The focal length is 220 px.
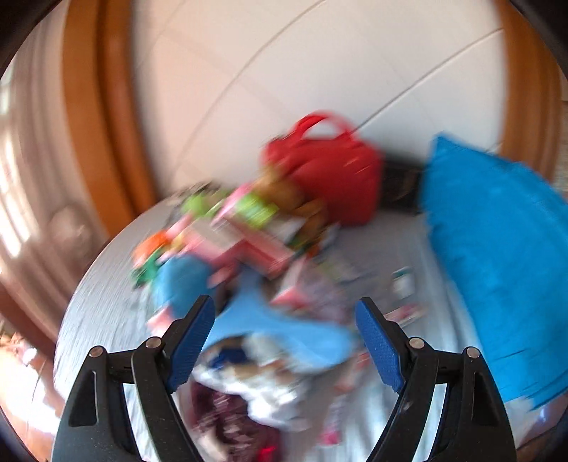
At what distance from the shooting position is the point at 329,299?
325 millimetres

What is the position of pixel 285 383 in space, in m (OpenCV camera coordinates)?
(0.002, 0.185, 0.235)

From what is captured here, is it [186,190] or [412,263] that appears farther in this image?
[186,190]

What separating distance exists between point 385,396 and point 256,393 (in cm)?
19.1

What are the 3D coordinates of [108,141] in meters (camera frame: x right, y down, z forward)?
(-0.643, -0.351, 0.547)

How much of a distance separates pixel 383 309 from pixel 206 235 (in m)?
0.33

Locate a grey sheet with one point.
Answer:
[99, 320]

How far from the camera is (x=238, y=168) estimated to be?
29.17 inches

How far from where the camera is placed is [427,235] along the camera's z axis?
511 millimetres

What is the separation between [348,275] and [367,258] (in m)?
0.08

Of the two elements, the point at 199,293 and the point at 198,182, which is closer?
the point at 199,293

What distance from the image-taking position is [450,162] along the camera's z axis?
0.32m

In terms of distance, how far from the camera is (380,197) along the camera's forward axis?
1.985ft

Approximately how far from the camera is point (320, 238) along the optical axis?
438 millimetres

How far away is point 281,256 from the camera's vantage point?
13.12 inches

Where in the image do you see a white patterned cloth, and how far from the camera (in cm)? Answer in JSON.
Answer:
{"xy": [262, 383], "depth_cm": 23.6}

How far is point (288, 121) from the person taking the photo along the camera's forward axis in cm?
62.9

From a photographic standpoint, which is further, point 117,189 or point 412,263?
point 117,189

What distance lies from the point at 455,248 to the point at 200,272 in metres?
0.47
